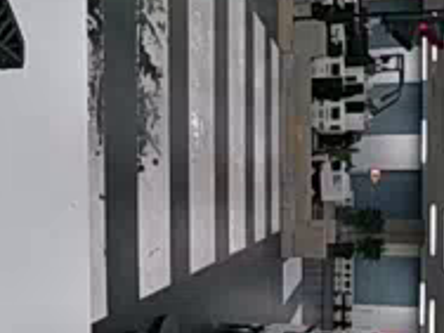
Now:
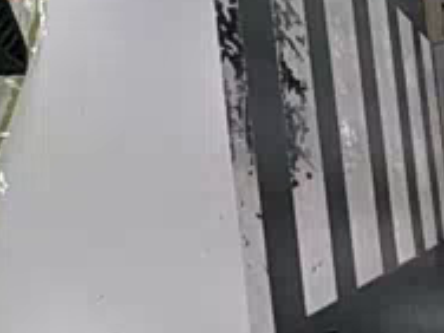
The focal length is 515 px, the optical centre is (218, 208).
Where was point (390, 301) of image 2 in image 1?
[219, 287]
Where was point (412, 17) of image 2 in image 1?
[266, 24]
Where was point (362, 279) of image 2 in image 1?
[195, 266]
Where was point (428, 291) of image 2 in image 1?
[252, 280]
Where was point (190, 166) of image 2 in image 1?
[47, 151]
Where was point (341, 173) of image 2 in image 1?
[186, 163]
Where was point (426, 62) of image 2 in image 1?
[273, 68]
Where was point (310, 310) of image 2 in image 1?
[143, 293]
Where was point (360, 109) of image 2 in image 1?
[210, 104]
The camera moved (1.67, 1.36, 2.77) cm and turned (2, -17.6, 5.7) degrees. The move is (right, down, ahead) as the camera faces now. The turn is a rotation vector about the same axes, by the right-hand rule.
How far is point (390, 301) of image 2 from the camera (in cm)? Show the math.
Match in image 1: (219, 287)
Lens distortion: small
With the camera's turn undone = (219, 287) rotated by (-2, 17.6, -5.7) degrees = (392, 302)
Shift in x = 392 - 390 = 2 px, too small to triangulate
Depth: about 356.2 cm
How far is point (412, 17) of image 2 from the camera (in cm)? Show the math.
Match in image 1: (266, 24)
Lens distortion: small
With the camera's turn undone = (266, 24) rotated by (-2, 17.6, -5.7) degrees = (414, 19)
Shift in x = 414 - 412 = 2 px, too small to triangulate
Depth: about 510.1 cm
